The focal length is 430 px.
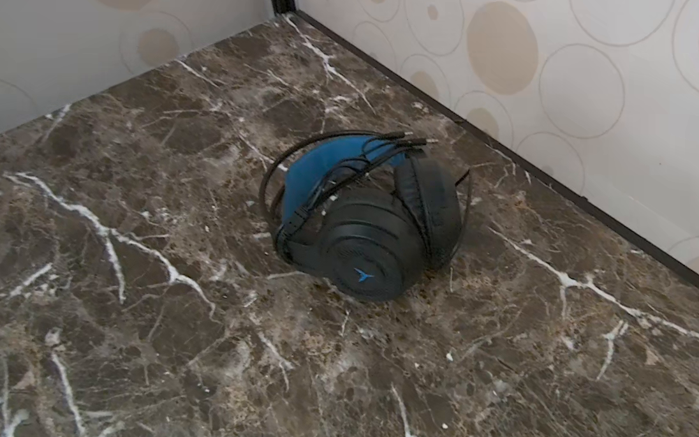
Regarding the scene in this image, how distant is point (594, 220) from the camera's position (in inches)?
17.80

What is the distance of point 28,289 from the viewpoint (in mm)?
479

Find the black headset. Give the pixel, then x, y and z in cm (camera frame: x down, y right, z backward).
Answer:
(369, 219), at (0.1, 2.0, -36.0)

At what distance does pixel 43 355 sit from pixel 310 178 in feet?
0.89

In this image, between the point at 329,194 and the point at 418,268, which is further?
the point at 329,194

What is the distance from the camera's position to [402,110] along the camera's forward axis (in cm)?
59.4

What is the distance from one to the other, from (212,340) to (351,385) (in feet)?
0.44

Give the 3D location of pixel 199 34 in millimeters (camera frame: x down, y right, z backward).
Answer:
(-278, -228, -769)

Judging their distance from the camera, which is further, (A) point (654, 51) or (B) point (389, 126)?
(B) point (389, 126)

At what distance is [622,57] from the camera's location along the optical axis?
0.39m

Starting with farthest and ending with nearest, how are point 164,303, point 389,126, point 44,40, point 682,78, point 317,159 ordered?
1. point 44,40
2. point 389,126
3. point 317,159
4. point 164,303
5. point 682,78

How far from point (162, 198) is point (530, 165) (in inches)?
17.33

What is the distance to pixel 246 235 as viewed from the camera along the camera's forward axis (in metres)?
0.49

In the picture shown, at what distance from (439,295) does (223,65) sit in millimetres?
463

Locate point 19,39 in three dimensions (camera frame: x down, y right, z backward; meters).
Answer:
(-0.206, -0.393, -0.640)

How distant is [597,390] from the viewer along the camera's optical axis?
13.61 inches

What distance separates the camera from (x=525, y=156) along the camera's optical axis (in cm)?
54.8

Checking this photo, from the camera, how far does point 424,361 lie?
38.4 centimetres
